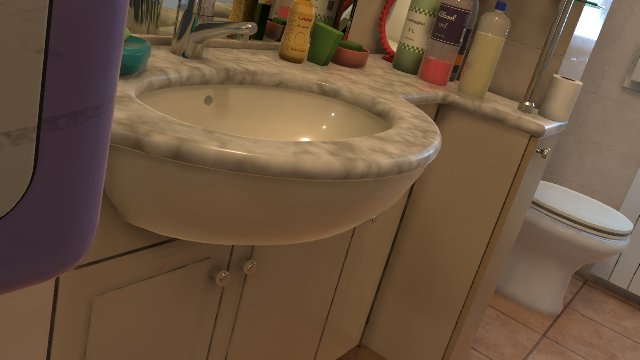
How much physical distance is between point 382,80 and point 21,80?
1.365 metres

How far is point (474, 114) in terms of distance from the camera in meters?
1.488

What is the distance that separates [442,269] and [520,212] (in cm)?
25.3

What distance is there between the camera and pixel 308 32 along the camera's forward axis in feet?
4.295

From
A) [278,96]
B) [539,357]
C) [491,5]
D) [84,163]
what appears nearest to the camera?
[84,163]

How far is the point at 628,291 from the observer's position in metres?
2.764

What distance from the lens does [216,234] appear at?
81.2cm

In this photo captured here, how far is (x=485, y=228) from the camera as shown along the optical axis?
4.970ft

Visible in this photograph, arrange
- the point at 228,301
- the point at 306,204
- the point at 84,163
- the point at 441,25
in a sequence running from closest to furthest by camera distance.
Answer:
the point at 84,163 < the point at 306,204 < the point at 228,301 < the point at 441,25

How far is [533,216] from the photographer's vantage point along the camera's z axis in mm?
2296

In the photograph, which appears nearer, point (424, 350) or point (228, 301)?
point (228, 301)

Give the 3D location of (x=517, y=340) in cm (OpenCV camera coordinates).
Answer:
(71.3, 58.0, 217.9)

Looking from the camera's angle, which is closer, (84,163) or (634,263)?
(84,163)

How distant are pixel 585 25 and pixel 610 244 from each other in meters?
0.959

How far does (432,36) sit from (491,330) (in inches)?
46.58

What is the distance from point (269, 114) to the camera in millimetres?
1206

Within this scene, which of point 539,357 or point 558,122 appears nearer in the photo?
point 558,122

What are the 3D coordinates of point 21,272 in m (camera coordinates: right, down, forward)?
(-0.042, 0.013, 0.084)

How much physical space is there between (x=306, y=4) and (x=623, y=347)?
74.67 inches

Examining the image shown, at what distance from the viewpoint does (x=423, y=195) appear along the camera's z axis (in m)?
1.601

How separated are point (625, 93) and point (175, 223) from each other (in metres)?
2.449

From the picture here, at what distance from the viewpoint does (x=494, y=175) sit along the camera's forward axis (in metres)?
1.481

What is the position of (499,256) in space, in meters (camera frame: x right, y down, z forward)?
(0.477, 0.203, 1.603)
